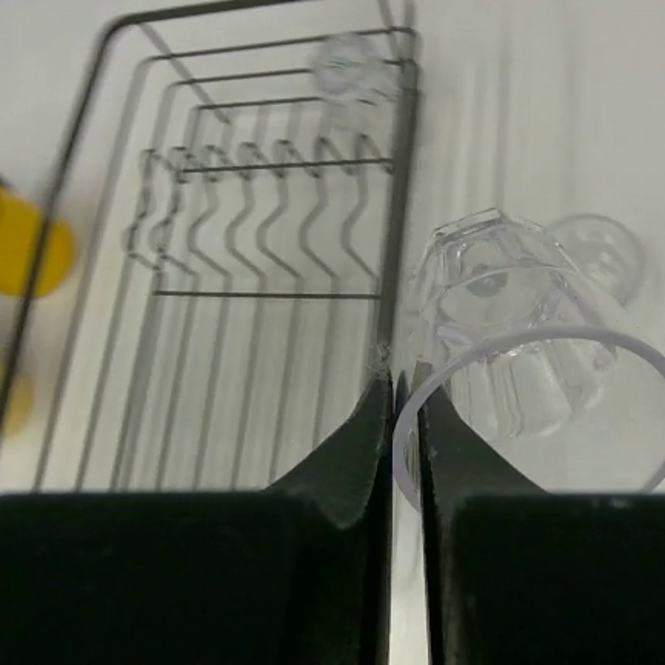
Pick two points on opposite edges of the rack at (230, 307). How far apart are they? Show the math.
Physical span ≈ 25.7 cm
Edges: (45, 204), (396, 292)
Apparent span = √((396 − 45)² + (292 − 204)²) = 362 px
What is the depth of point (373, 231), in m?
0.465
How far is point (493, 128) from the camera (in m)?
0.466
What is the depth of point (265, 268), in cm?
48.1
